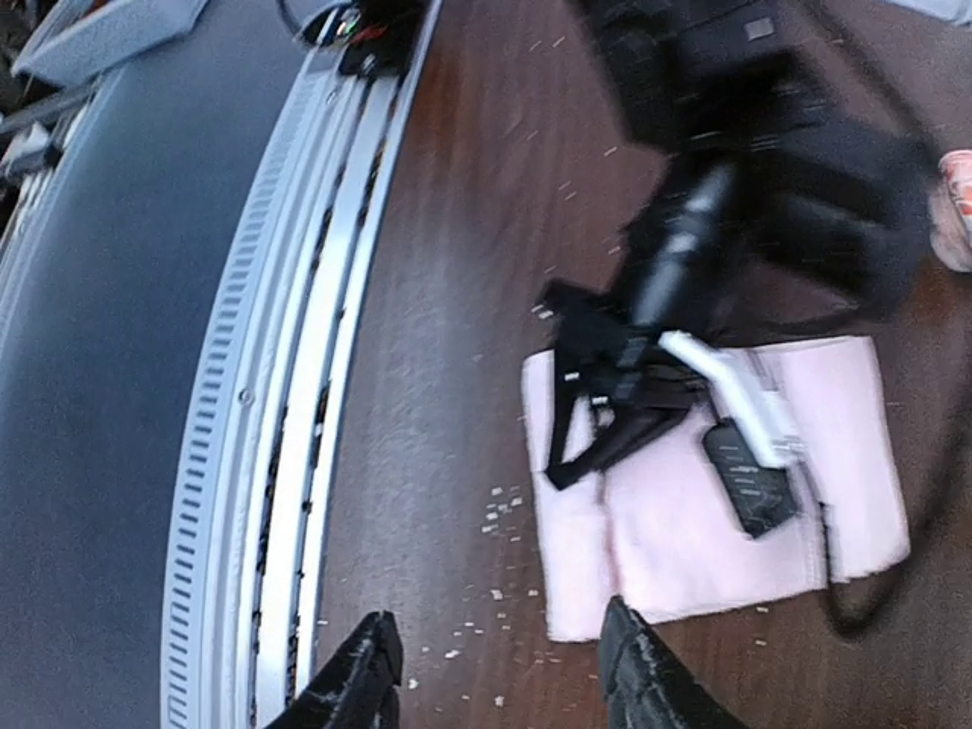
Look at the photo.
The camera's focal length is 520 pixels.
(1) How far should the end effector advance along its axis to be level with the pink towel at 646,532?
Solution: Estimated 15.3 centimetres.
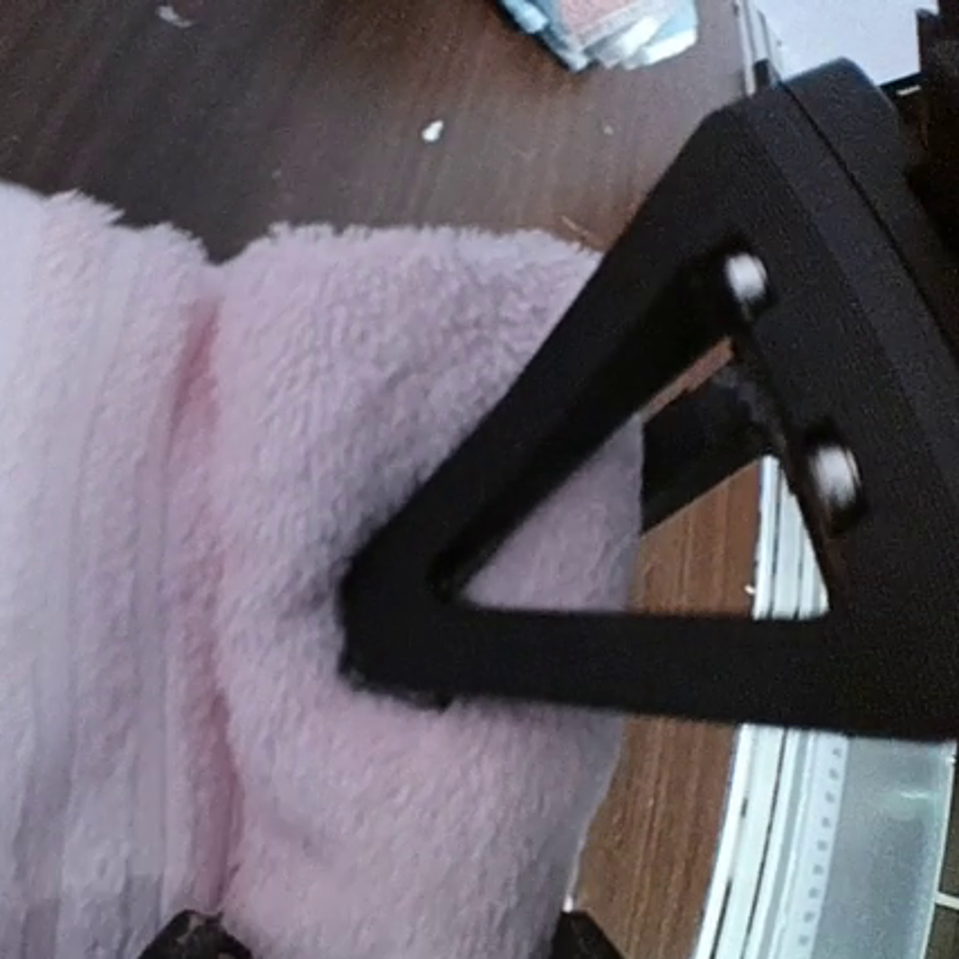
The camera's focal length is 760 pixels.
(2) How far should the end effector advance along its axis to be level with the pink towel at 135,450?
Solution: Estimated 3.5 centimetres.
